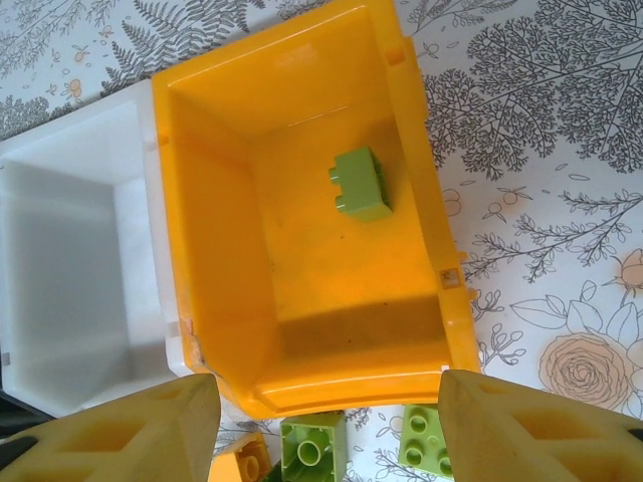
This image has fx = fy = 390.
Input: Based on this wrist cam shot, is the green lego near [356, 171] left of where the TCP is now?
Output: No
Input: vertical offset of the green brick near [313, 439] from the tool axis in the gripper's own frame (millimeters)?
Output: Move the gripper 114 millimeters down.
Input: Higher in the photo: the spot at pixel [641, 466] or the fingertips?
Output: In the photo, the fingertips appear higher than the spot at pixel [641, 466].
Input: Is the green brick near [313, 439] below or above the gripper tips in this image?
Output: In the image, the green brick near [313, 439] is below the gripper tips.
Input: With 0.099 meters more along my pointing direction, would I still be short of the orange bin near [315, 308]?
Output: Yes
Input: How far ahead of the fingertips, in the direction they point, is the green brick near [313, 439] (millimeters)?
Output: About 75 millimeters, forward only.
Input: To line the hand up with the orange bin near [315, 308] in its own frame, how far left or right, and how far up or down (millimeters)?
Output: Go 5 millimeters left and 63 millimeters down.
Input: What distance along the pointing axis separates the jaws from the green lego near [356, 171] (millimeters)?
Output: The green lego near [356, 171] is 126 millimeters ahead.
